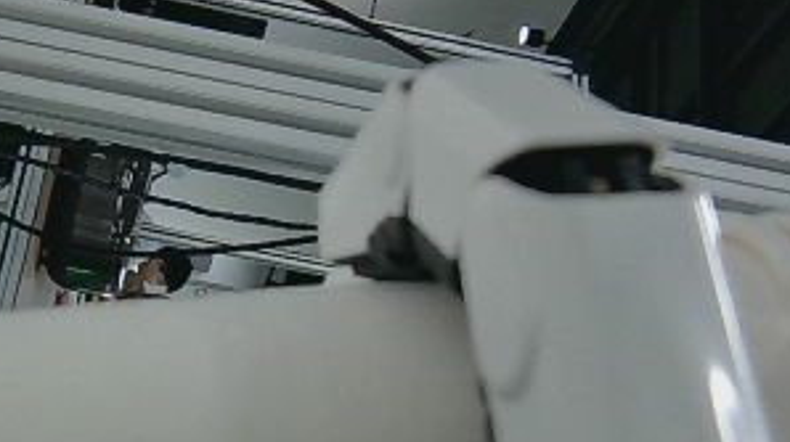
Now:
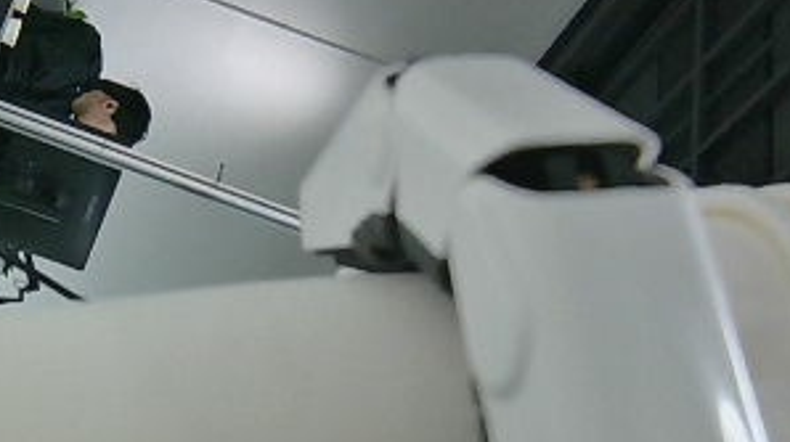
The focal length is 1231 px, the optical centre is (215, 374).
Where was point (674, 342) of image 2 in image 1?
moved
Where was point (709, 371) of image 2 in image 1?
moved
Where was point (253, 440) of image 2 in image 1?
moved
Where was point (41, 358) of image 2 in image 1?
moved
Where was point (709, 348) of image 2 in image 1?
moved
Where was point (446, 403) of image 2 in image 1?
moved
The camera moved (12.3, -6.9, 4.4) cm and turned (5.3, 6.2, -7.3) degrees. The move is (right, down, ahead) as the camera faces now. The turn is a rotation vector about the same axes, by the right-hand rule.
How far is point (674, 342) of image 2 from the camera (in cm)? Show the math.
Match in image 1: it moved, so can't triangulate
Estimated depth ≈ 9.0 cm
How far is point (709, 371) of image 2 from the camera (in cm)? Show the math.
Match in image 1: it moved, so can't triangulate
Estimated depth ≈ 8.9 cm
